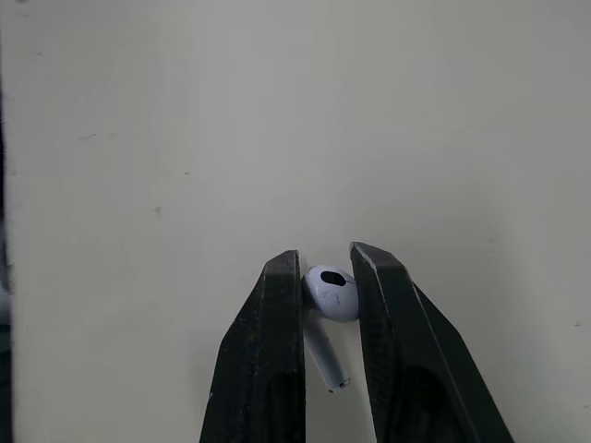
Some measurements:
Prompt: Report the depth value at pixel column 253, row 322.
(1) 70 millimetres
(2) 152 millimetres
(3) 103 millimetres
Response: (1)

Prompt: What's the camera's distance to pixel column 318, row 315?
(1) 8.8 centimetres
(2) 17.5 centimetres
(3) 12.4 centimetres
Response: (1)

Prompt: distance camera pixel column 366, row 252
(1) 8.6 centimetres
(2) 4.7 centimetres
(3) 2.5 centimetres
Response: (1)

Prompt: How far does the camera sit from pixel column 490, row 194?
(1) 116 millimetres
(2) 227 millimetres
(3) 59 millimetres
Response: (1)

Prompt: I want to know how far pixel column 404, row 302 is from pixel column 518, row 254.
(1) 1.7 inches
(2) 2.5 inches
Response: (2)

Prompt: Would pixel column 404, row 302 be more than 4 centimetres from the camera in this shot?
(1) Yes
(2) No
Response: (1)

